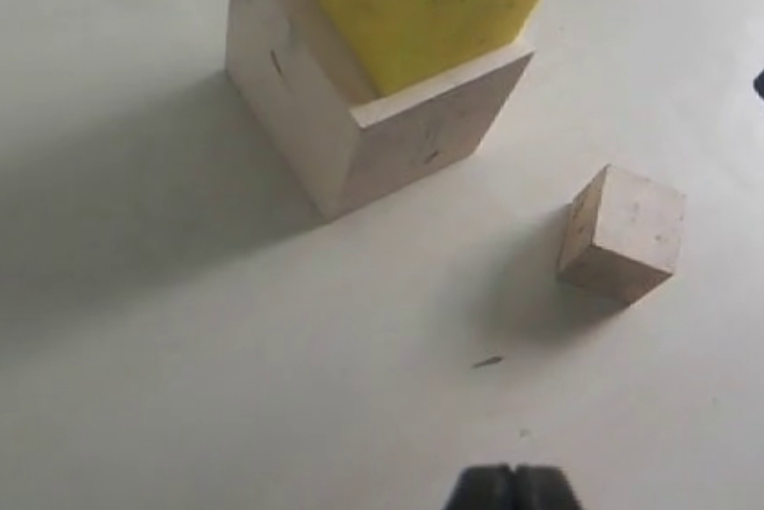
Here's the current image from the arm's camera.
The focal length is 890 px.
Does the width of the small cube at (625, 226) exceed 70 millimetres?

no

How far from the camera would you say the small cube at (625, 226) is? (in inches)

roughly 14 inches

